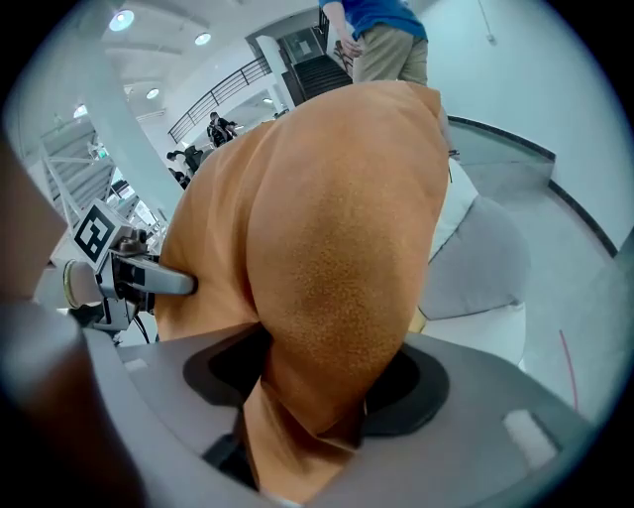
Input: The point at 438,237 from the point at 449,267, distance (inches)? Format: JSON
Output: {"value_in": 3}
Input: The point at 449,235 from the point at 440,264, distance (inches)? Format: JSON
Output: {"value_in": 3}
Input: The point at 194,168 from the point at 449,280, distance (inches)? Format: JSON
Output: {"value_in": 142}
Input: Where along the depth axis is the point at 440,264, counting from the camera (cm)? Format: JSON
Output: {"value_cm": 31}
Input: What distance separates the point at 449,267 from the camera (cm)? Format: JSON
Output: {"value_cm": 29}
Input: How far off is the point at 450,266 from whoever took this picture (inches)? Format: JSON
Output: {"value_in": 11}
